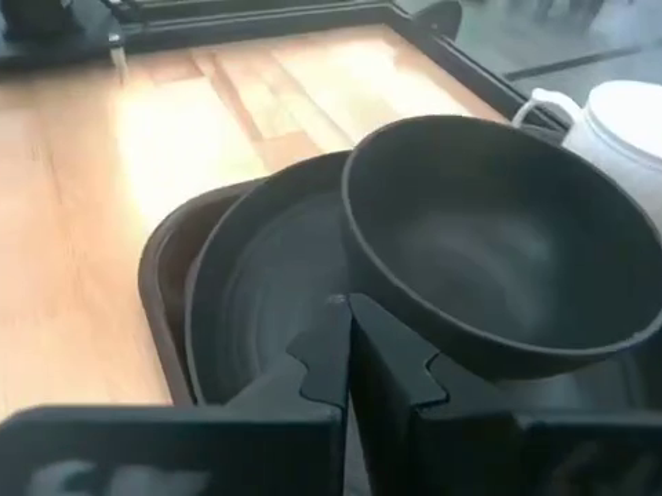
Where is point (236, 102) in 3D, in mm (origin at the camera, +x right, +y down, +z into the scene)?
(-83, -127, 386)

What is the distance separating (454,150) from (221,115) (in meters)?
0.21

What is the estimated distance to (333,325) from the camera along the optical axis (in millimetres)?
86

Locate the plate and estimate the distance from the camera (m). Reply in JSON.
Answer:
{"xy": [268, 303], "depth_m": 0.242}

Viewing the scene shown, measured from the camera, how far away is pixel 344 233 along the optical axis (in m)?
0.20

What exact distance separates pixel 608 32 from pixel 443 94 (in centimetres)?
334.6

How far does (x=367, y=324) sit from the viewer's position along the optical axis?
0.09 meters

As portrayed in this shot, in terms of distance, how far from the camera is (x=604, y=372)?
0.802 ft

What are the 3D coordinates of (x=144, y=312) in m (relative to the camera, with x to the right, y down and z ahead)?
(-0.094, 0.032, 0.219)

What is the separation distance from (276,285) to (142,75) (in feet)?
0.89

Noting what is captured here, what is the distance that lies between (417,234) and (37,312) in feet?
0.70

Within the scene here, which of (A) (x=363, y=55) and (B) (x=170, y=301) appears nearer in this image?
(B) (x=170, y=301)

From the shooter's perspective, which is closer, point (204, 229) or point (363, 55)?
point (204, 229)

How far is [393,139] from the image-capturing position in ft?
0.79

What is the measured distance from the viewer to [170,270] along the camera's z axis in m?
0.24

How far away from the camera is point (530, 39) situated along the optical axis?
279.3 centimetres

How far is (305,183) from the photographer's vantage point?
11.22 inches

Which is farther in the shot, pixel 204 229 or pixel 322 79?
pixel 322 79
